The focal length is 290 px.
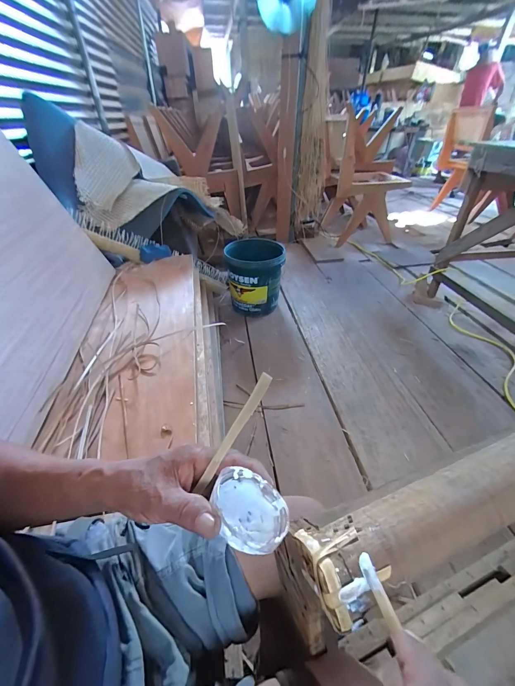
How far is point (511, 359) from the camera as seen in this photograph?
1.270 m

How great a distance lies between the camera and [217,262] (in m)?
2.069

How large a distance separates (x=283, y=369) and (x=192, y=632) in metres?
0.969

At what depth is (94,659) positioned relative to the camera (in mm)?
252

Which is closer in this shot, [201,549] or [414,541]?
[414,541]

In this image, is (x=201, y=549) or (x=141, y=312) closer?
(x=201, y=549)

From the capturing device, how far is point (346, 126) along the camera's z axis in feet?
7.201

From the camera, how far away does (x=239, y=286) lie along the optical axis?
4.824 feet

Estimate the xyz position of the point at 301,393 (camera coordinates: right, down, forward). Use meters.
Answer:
(0.176, 0.201, 1.156)

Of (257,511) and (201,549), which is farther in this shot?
(201,549)

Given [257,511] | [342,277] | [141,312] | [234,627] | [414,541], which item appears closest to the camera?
[414,541]

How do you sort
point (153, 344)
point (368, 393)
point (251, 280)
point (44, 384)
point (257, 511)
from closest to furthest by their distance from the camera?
point (257, 511) < point (44, 384) < point (153, 344) < point (368, 393) < point (251, 280)

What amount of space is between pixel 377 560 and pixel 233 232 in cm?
189.1

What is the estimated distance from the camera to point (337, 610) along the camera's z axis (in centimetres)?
17.3

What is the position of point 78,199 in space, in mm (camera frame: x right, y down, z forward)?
(-788, -633, 1283)

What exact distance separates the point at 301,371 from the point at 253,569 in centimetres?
89.7

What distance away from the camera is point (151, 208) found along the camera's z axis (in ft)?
4.203

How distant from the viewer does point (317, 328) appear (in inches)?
58.14

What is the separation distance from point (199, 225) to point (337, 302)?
2.999 feet

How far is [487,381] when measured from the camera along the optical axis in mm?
1194

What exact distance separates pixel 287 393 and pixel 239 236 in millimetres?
1238

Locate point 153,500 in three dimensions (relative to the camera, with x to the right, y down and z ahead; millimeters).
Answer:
(-82, 125, 230)

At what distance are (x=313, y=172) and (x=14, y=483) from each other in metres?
2.704
